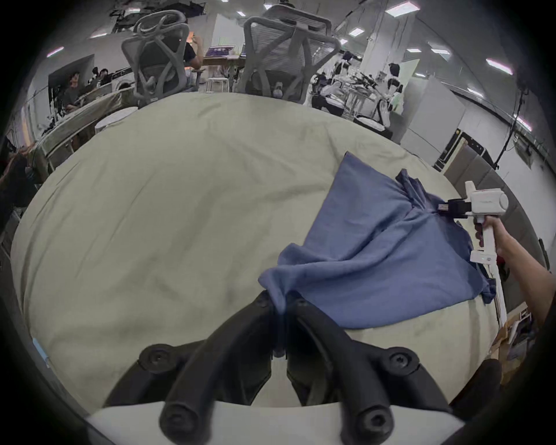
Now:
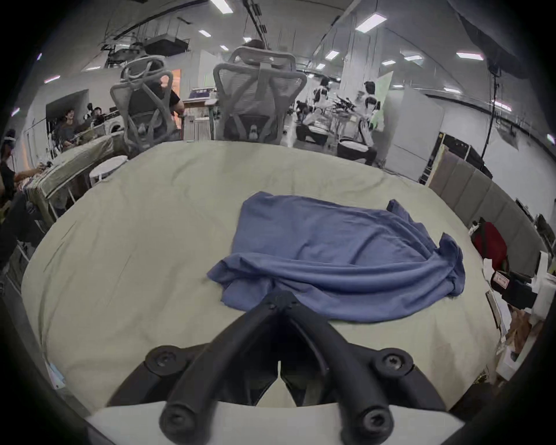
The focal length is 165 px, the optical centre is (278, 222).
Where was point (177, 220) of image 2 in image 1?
[206, 151]
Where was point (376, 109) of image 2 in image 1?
[397, 91]
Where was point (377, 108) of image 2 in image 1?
[399, 90]
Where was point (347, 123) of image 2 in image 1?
[365, 100]
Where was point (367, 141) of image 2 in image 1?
[384, 121]
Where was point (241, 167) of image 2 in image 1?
[271, 115]
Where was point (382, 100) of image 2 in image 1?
[404, 84]
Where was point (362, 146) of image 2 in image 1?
[378, 125]
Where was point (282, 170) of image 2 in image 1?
[314, 124]
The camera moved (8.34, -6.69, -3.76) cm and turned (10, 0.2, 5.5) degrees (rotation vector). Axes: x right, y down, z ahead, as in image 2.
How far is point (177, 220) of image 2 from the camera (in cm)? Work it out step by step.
Match in image 1: (206, 151)
Lens distortion: too large to triangulate
Depth ≈ 33.3 cm
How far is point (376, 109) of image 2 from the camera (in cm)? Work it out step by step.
Match in image 1: (397, 91)
Lens distortion: too large to triangulate
Depth ≈ 201.5 cm
